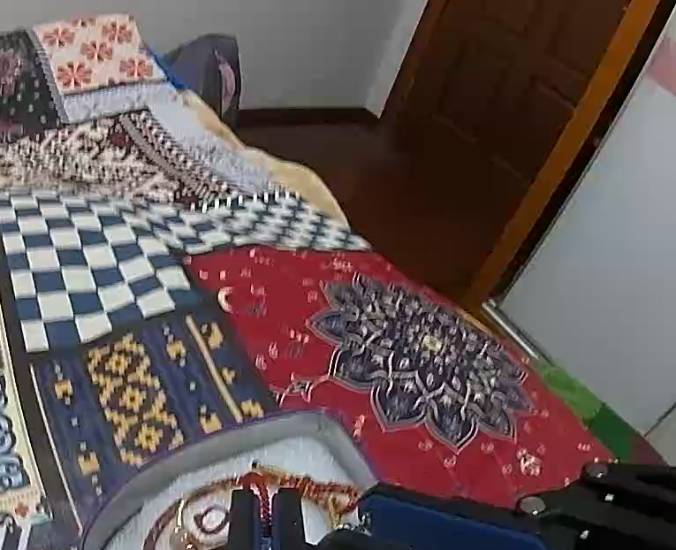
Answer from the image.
How much more depth does the spot at pixel (300, 46) have than the spot at pixel (504, 450) (metres)? Close to 1.53 m.
Work out which of the spot at pixel (660, 210) and the spot at pixel (94, 419) is closer to the camera. The spot at pixel (94, 419) sits closer.
Report the depth value at the spot at pixel (612, 9). Report lengths in metres. Depth: 1.37 m.
Which of the two, the spot at pixel (544, 147) or the spot at pixel (375, 134), is further from the camera? Looks like the spot at pixel (375, 134).
Next, the distance between the spot at pixel (300, 46) and the spot at pixel (375, 134). Report lengths in metres. Looks like 0.55 m.
How far off is the spot at pixel (504, 450) from the spot at pixel (94, 419) (metres)? That's roughly 0.17 m.
